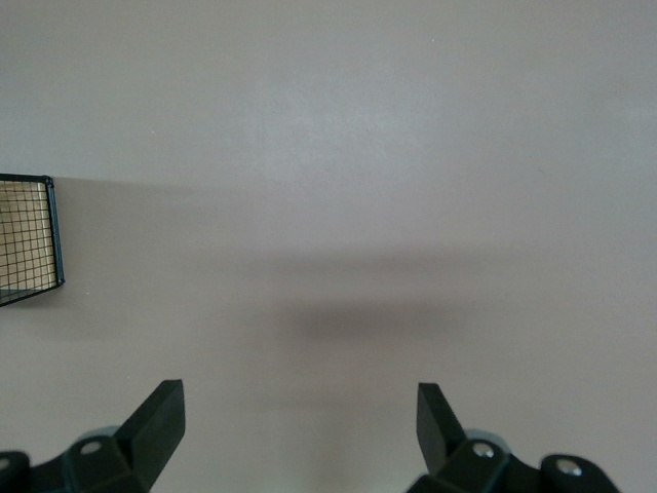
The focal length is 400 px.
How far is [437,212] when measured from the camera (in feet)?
1.77

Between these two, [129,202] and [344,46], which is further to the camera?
[129,202]

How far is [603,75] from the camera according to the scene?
507 millimetres

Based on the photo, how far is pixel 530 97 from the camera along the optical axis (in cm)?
51.4

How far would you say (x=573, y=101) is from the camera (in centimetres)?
51.3

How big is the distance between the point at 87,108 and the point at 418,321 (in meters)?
0.55

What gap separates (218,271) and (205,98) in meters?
0.24

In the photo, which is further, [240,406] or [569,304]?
[240,406]

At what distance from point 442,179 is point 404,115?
9.9 centimetres

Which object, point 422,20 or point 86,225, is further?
point 86,225

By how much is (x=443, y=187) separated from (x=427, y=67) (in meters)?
0.16

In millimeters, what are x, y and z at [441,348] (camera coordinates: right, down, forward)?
(159, 144, 569)

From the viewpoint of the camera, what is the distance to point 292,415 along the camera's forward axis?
1.948 ft

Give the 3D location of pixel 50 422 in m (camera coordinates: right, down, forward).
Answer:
(-0.436, 0.271, 0.612)

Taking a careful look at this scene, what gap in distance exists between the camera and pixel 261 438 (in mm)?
602

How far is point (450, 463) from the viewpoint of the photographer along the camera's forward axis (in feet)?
0.33

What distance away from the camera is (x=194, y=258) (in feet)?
1.85

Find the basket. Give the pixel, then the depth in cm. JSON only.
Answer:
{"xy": [26, 236], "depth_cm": 52.6}
